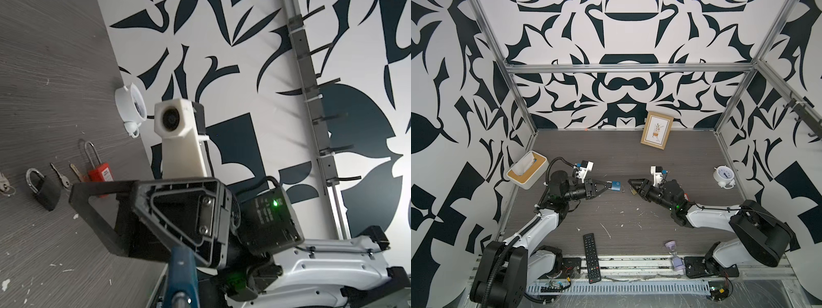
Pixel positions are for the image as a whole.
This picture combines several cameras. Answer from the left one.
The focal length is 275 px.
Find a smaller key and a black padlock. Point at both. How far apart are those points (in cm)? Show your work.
Smaller key: pixel (3, 181), depth ~ 28.8 cm
Black padlock: pixel (42, 190), depth ~ 32.8 cm
Gap across the image ~ 2.5 cm
Depth gap = 32.8 - 28.8 = 4.0 cm
Distance = sqrt(gap across the image**2 + depth gap**2) = sqrt(2.5**2 + 4.0**2) = 4.7 cm
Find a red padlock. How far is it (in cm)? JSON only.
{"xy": [98, 169], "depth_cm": 44.5}
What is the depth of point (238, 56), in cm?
71.4
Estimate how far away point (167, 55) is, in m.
0.745
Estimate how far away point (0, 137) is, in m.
0.300
